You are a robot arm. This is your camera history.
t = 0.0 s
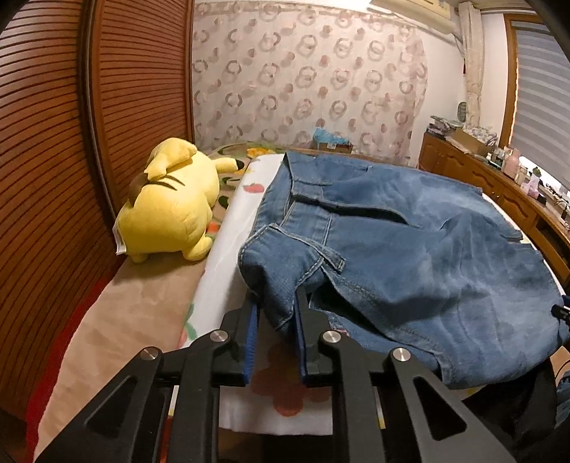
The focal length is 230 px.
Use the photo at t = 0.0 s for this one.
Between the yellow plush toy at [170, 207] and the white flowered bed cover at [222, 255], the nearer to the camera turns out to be the white flowered bed cover.
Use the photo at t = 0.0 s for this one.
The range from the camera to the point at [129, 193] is 40 cm.
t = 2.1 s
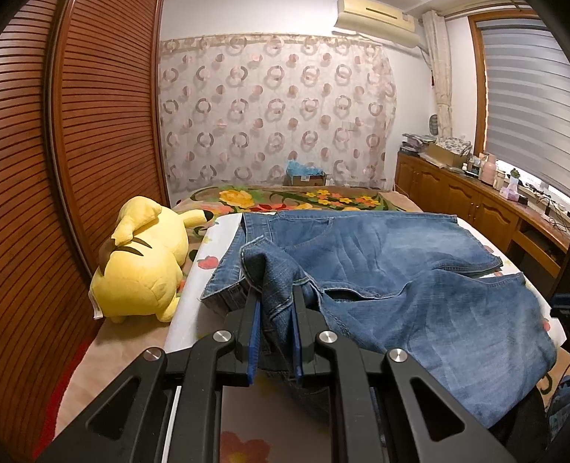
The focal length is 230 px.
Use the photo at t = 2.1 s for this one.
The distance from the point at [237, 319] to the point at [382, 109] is 231 cm.
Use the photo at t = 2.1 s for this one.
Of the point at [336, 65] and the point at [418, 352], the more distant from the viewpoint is the point at [336, 65].
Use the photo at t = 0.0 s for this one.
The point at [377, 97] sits 171 cm from the camera.
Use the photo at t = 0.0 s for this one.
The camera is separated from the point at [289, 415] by 11 cm.
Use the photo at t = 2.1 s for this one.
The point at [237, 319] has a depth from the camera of 9 cm.
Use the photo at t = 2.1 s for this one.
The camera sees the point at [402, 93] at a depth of 176 cm.
